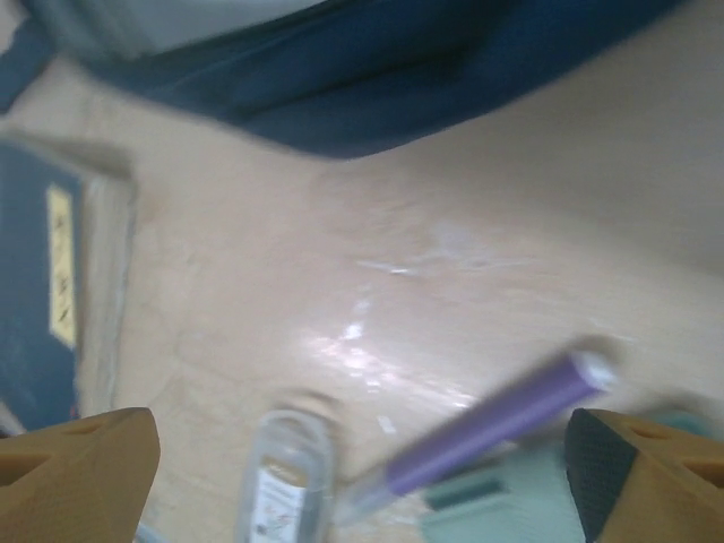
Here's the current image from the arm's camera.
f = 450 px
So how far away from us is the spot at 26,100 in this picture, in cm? 28.2 cm
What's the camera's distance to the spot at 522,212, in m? 0.160 m
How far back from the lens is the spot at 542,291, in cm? 16.0 cm
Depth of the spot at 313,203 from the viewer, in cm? 19.8 cm
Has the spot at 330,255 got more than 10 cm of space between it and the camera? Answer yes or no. Yes
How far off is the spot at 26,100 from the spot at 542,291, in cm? 32.6 cm
